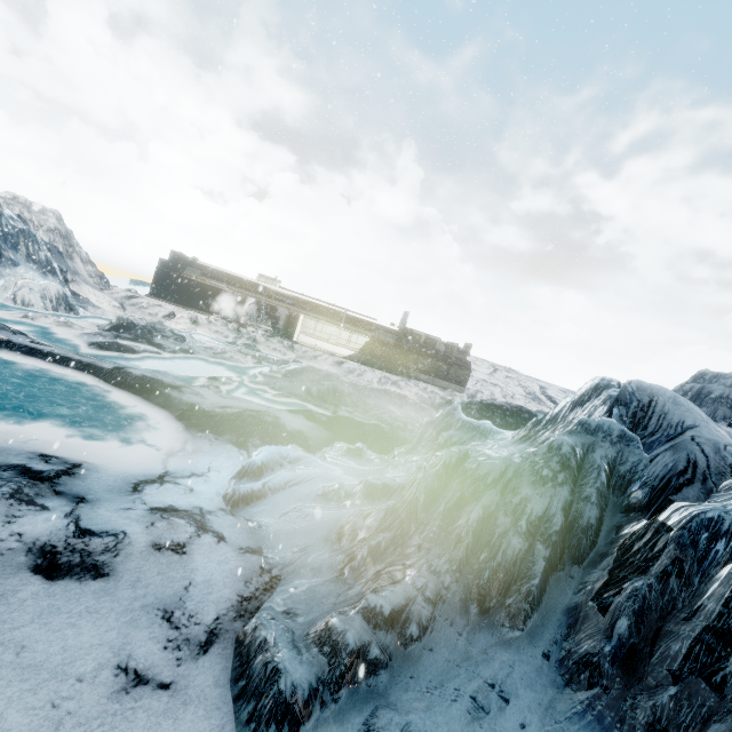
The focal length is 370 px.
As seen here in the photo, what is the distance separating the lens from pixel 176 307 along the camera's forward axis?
3369cm

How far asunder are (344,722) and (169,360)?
61.7 feet

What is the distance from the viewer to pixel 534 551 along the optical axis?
4.54 meters

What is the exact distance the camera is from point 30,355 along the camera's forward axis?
42.0 feet

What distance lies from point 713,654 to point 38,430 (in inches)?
480

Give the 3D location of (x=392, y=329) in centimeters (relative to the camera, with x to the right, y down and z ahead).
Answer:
(291, -391, 3969)

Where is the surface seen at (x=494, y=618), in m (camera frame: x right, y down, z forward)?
(1.49, 2.92, 4.23)

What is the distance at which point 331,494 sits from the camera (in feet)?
26.7

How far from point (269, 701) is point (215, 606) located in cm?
172

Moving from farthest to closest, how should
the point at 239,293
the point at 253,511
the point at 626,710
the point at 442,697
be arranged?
1. the point at 239,293
2. the point at 253,511
3. the point at 442,697
4. the point at 626,710

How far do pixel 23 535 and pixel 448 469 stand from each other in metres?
6.23

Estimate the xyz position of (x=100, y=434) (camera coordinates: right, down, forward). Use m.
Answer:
(-7.04, 1.80, 9.70)

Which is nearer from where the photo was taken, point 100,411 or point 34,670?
point 34,670

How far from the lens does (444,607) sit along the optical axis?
4.38 meters

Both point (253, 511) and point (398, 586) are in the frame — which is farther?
point (253, 511)

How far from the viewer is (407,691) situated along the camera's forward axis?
12.5 ft

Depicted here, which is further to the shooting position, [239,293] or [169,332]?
[239,293]

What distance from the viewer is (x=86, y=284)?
27.6 meters

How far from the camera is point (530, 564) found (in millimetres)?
4461

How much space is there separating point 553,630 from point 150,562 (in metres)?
5.50

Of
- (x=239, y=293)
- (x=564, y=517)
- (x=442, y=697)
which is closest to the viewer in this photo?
(x=442, y=697)

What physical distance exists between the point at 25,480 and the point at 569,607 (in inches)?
333

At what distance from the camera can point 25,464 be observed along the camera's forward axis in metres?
6.97
